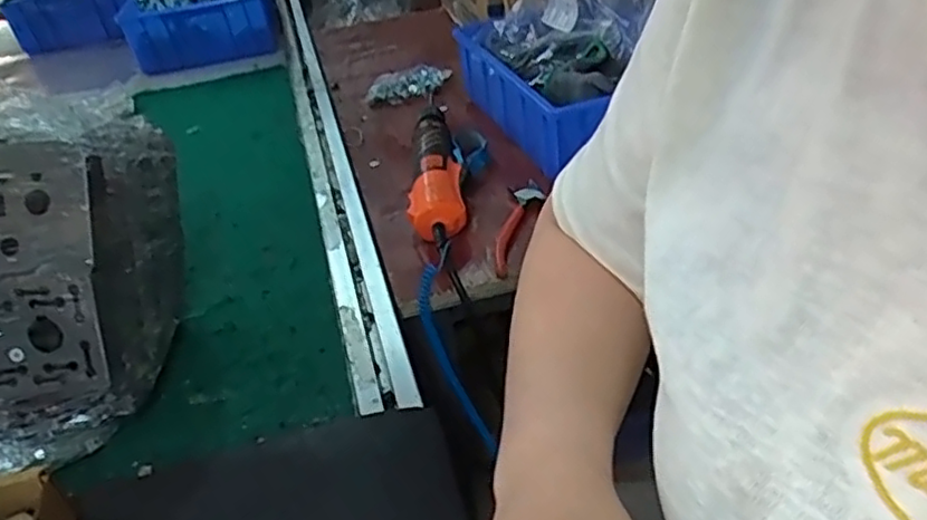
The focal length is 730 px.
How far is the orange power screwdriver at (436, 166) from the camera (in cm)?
72.4
